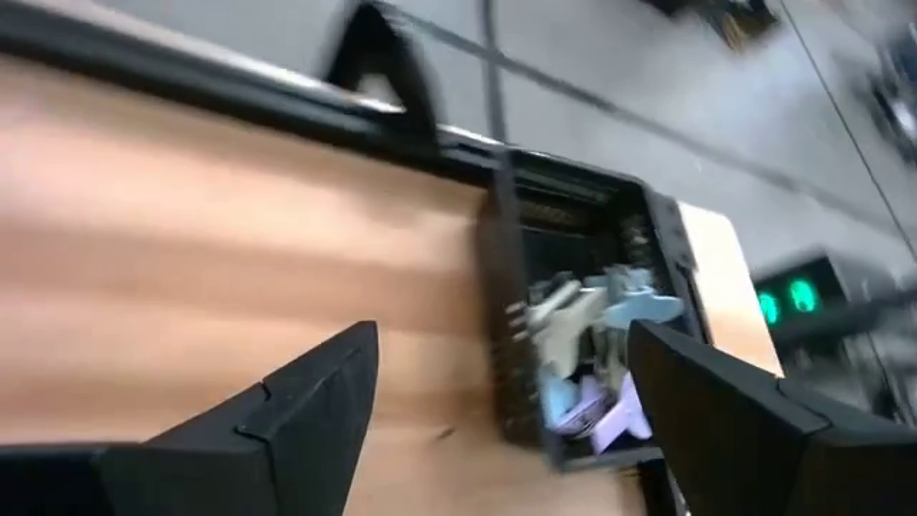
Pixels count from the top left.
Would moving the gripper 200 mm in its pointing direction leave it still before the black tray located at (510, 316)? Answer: No
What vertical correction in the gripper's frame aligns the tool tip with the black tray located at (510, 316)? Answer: Down 47 mm
